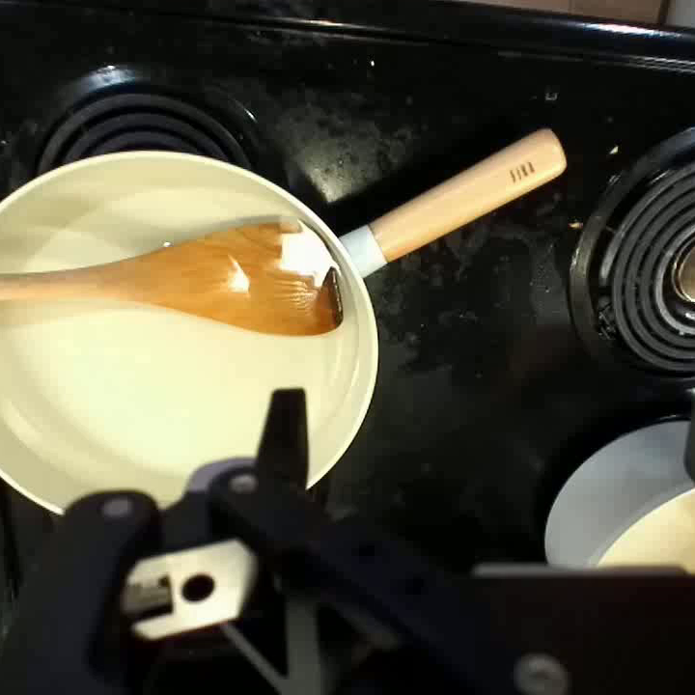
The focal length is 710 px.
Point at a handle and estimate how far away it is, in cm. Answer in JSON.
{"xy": [527, 162], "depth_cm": 48.0}
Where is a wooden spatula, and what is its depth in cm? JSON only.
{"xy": [248, 276], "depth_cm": 49.0}
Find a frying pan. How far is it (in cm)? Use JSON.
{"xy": [107, 394], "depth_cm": 53.8}
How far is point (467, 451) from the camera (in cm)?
62.4
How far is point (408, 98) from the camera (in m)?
0.499
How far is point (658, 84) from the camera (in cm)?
52.0
